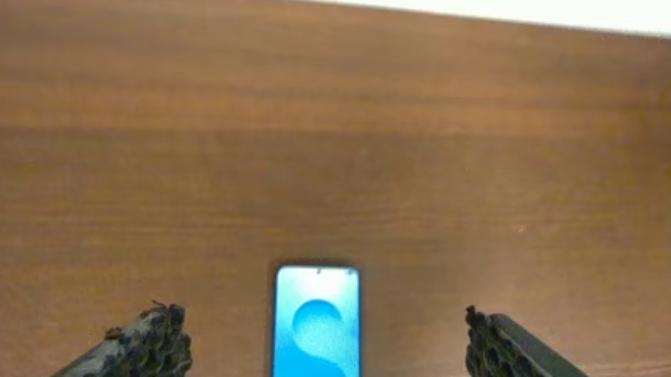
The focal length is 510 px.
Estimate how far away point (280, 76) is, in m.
0.499
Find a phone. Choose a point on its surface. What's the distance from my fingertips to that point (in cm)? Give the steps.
Where the fingertips would meet: at (332, 337), depth ≈ 9.5 cm
Phone: at (317, 290), depth ≈ 43.6 cm
Ahead = object depth − fingertip depth = 43.6 − 9.5 = 34.1 cm
Right of the fingertips ≈ -1.6 cm
Down from the fingertips ≈ 8.0 cm
Straight-line distance = √(ahead² + right² + down²) = √(34.1² + (-1.6)² + 8.0²) = 35.1 cm
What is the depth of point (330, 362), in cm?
42.2
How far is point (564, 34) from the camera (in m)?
0.627
